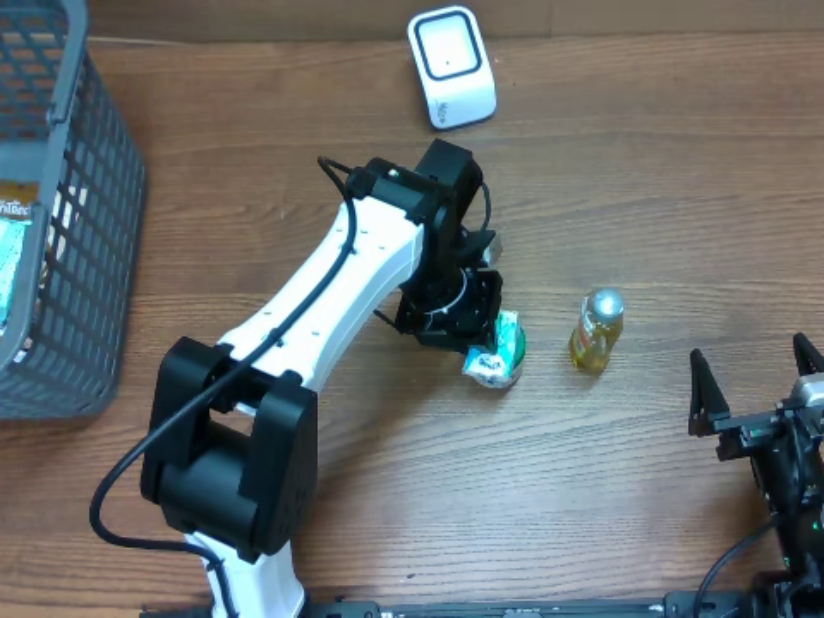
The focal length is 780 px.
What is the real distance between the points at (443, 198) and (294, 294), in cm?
15.4
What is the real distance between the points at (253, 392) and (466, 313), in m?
0.289
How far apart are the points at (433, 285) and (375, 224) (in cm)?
14.4
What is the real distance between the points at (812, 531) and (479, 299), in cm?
34.4
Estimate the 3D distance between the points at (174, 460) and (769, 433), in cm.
48.8
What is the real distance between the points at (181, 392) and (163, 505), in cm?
8.6
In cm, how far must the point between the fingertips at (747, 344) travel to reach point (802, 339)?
5.0
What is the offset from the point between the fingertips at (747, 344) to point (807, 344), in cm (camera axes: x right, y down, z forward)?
5.2, -0.1, -1.4
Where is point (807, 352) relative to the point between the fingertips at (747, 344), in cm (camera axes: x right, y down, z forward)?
5.1, 0.7, -1.5
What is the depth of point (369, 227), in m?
0.563
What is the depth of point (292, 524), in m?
0.510
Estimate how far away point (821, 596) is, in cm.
64.7
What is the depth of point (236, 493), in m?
0.475
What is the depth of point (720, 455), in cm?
72.8
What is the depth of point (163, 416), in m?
0.467
